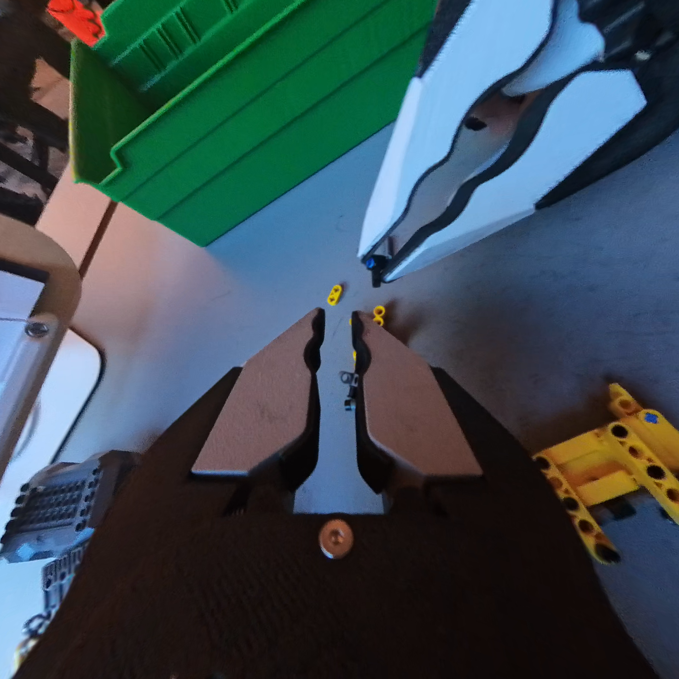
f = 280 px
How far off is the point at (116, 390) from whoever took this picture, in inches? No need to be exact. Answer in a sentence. The distance from the camera to the point at (116, 390) is 11 in.
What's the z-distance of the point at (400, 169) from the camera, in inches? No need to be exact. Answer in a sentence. The depth of the point at (400, 169) is 4 in.
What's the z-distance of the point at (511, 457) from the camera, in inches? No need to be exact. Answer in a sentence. The range from the camera to the point at (511, 457) is 3 in.
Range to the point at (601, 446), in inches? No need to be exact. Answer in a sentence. The point at (601, 446) lies at roughly 5 in from the camera.
